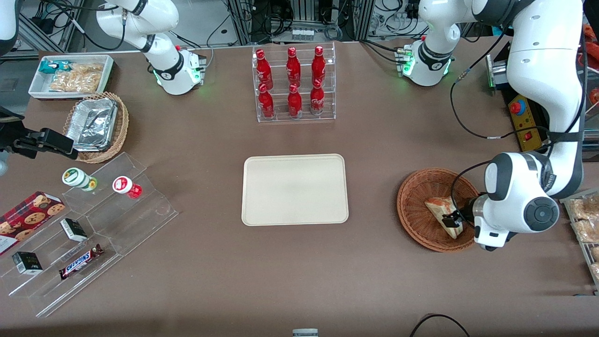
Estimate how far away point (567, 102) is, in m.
0.617
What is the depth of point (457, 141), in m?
1.163
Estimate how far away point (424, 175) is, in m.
1.084
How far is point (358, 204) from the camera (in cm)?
108.5
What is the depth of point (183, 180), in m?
1.155
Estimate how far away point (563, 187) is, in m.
0.641
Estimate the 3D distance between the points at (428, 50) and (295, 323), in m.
1.051
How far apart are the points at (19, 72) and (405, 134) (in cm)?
299.4
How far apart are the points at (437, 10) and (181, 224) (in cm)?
109.1
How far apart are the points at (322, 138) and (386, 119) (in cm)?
26.5
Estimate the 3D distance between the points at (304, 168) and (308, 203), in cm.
13.5
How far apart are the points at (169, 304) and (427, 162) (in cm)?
101.0
